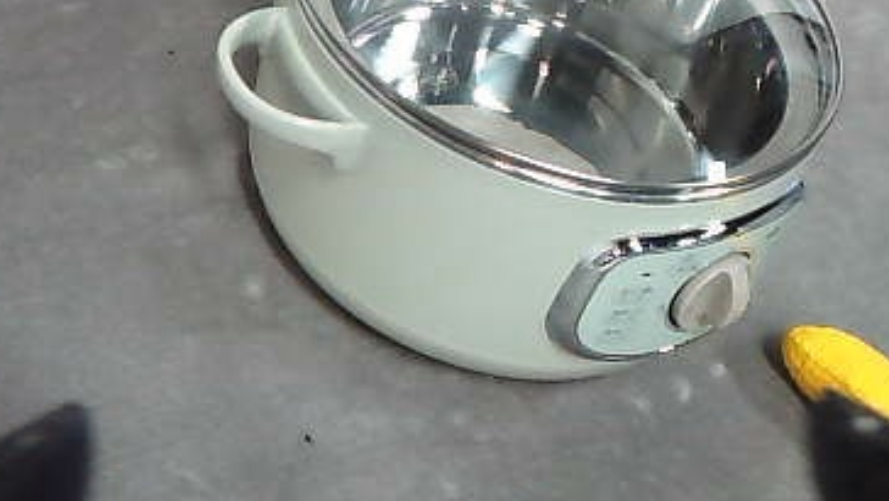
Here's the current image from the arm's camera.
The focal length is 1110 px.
(1) Estimate the distance between the fingertips and the lid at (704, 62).
1. 27.4 centimeters 2. 69.8 centimeters 3. 43.7 centimeters 4. 17.2 centimeters
Solution: 3
(2) Estimate the distance between the fingertips and the knob at (714, 299).
1. 31.4 centimeters 2. 8.1 centimeters 3. 61.6 centimeters 4. 16.0 centimeters
Solution: 1
